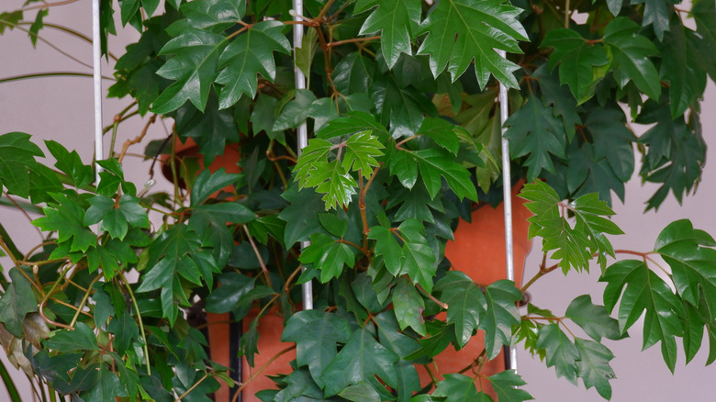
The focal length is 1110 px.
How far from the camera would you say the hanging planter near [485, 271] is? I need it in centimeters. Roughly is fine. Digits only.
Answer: 81
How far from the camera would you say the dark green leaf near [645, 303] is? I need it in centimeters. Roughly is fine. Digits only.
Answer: 69
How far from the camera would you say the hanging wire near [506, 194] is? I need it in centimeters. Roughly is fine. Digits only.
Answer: 73
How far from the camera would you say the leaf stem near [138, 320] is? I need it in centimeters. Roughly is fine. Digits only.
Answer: 74
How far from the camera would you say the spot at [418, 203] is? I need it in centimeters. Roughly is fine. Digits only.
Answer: 72
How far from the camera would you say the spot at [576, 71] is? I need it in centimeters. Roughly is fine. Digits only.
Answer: 75
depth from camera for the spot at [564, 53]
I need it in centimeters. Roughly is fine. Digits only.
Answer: 76
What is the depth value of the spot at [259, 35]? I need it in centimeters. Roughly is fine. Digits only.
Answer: 69
